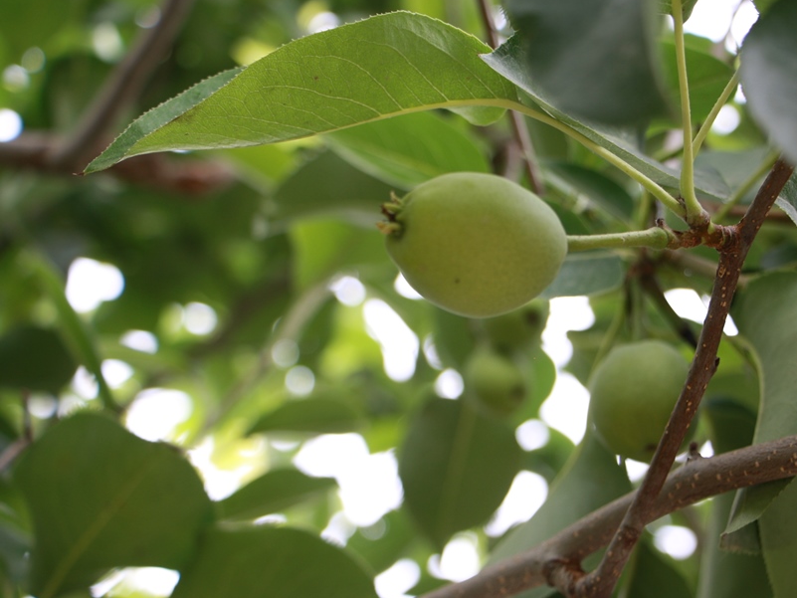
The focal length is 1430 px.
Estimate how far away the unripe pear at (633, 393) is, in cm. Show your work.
Edges: (662, 341), (613, 453)
Physical size ~ 3.2 cm
Size in the image = sqrt((662 - 613)**2 + (453 - 341)**2) = 122 px
Distance = focal length * physical size / size in the image = 1430 * 3.2 / 122 = 37.5 cm
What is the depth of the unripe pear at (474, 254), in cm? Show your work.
Edges: (385, 245), (568, 245)
Physical size ~ 3.9 cm
Size in the image = 568 - 385 = 183 px
Distance = focal length * physical size / size in the image = 1430 * 3.9 / 183 = 30.5 cm
